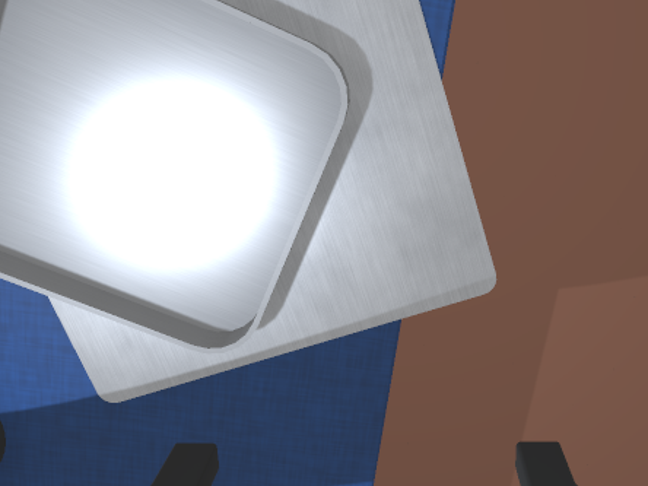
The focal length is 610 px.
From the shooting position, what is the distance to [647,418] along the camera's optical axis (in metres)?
1.12

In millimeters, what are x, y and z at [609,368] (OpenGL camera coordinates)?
(539, -236, -1093)

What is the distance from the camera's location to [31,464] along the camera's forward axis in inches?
18.70

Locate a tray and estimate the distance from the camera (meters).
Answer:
[127, 140], 0.390 meters

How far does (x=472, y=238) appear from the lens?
39.1cm

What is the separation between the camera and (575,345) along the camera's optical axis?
108.5 centimetres

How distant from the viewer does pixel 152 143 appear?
0.39 metres

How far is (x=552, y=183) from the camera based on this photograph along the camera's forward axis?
100.0cm

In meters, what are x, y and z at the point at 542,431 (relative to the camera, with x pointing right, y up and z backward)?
(0.426, -0.365, -1.145)

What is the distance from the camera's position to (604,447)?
114.4 cm

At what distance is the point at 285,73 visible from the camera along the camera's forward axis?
368mm
